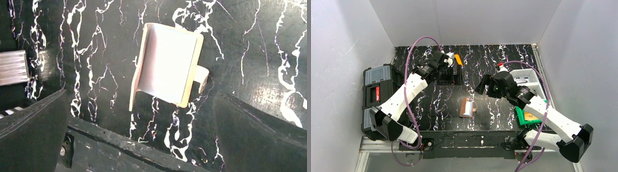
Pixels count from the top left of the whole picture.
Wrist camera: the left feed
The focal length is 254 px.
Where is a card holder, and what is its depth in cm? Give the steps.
Location: (166, 66)
Opposite edges: (165, 101), (180, 28)
Size in pixels = √((180 - 165)² + (101 - 28)²) = 75 px
Physical size ≈ 10.4 cm
Depth = focal length × physical size / size in pixels = 254 × 10.4 / 75 = 35.2 cm
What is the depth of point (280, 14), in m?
0.279
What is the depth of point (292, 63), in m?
0.278
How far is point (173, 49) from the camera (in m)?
0.347
